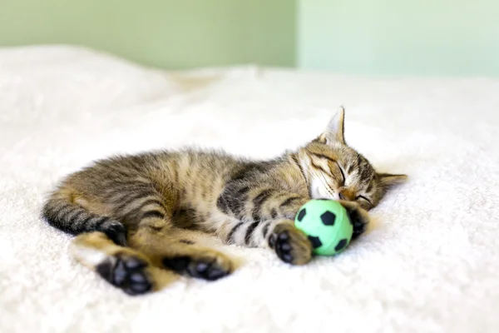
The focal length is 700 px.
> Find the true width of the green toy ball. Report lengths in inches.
That'd be about 1.6 in.
